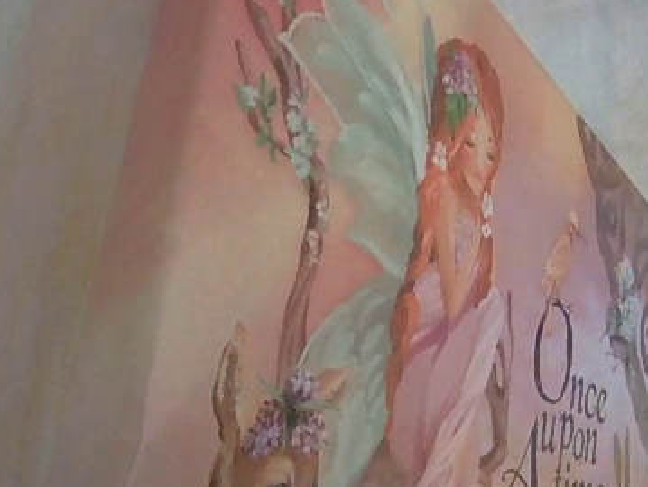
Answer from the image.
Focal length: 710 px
- Is the spot at (134,307) or is the spot at (24,195) the farther one from the camera?
- the spot at (24,195)
- Is the spot at (105,100) or is the spot at (145,334) the farther one from the camera?
- the spot at (105,100)
- What is the Euclidean distance between the spot at (141,183) and the spot at (231,238) in cm?
- 1.4 cm
- How far into the scene is the spot at (231,238), counting from the camera in cm?
- 9.7 cm
- Could you estimate how far the spot at (156,119) is from the camera in cm?
- 9.6 cm
- distance from camera to the spot at (141,183) in cm?
- 9.4 cm
